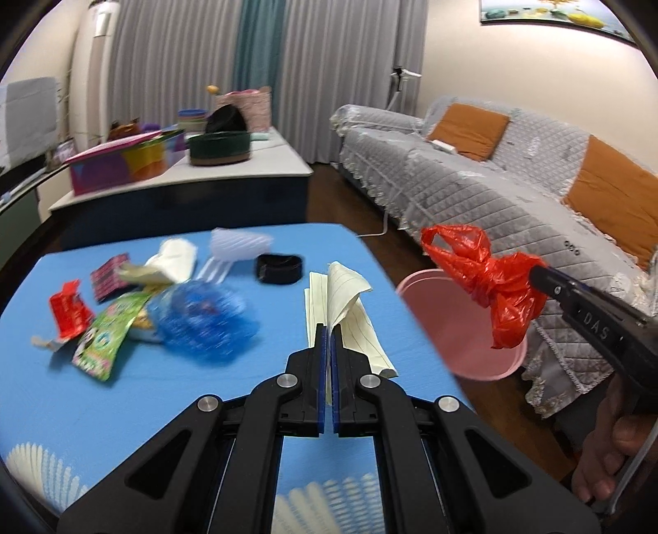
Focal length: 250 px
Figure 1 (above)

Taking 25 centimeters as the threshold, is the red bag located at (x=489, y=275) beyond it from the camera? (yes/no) No.
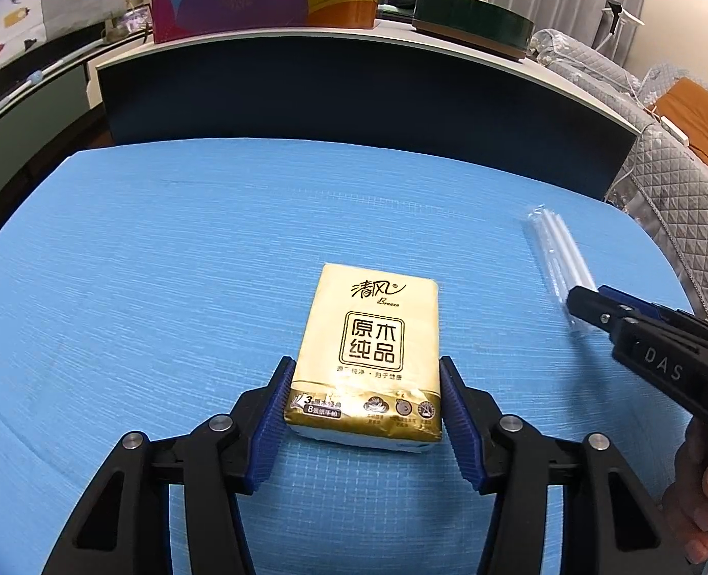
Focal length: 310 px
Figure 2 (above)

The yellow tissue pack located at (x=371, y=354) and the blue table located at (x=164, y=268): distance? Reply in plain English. Around 13.0 centimeters.
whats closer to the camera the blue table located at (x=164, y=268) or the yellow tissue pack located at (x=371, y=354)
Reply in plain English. The yellow tissue pack, I think.
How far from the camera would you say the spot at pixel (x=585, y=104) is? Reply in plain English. Somewhere near 19.0 centimeters.
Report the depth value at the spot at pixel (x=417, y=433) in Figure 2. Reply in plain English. I'd say 9.3 centimeters.
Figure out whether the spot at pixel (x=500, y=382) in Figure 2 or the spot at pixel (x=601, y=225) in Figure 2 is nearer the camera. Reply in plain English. The spot at pixel (x=500, y=382) in Figure 2 is closest.
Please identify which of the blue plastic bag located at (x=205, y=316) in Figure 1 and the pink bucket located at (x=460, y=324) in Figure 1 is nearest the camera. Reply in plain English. It looks like the blue plastic bag is nearer.
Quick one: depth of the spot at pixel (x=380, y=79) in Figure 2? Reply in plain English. About 21.3 centimeters from the camera.
